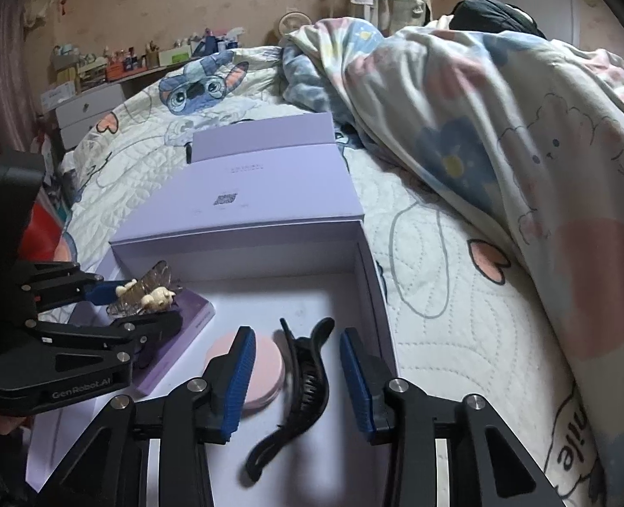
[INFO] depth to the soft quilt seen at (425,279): 20.9 centimeters.
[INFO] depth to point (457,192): 27.5 centimeters.
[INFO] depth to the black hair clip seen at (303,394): 13.5 centimeters.
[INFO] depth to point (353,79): 42.7 centimeters.
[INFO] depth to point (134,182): 34.1 centimeters.
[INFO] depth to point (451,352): 16.5 centimeters.
